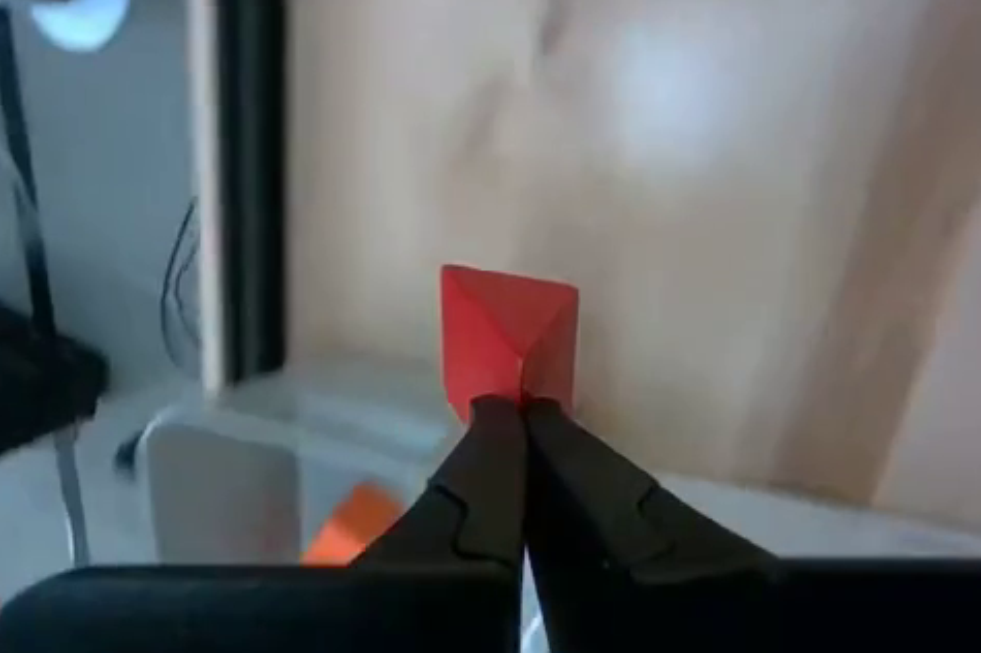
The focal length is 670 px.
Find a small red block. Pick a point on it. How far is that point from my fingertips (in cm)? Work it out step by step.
Where the fingertips would meet: at (516, 434), depth ≈ 11.0 cm
Small red block: at (509, 333), depth ≈ 11.1 cm
Ahead = object depth - fingertip depth = 11.1 - 11.0 = 0.1 cm
Right of the fingertips ≈ -0.1 cm
Down from the fingertips ≈ -1.6 cm
Straight-line distance = sqrt(ahead^2 + right^2 + down^2) = sqrt(0.1^2 + (-0.1)^2 + (-1.6)^2) = 1.6 cm
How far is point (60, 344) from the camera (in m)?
1.609
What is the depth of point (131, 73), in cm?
133.6
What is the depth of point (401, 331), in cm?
26.3
